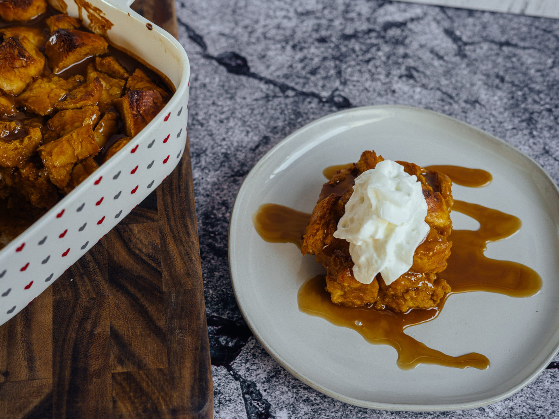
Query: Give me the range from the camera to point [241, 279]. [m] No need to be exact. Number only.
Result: 0.49
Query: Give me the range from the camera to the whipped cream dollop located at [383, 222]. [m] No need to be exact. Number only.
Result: 0.46
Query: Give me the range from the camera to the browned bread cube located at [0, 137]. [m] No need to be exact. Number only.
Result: 0.46
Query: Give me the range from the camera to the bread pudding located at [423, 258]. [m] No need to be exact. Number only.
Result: 0.47
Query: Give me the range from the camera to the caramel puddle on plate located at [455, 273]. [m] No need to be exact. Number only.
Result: 0.50
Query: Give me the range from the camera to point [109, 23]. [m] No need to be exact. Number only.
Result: 0.51
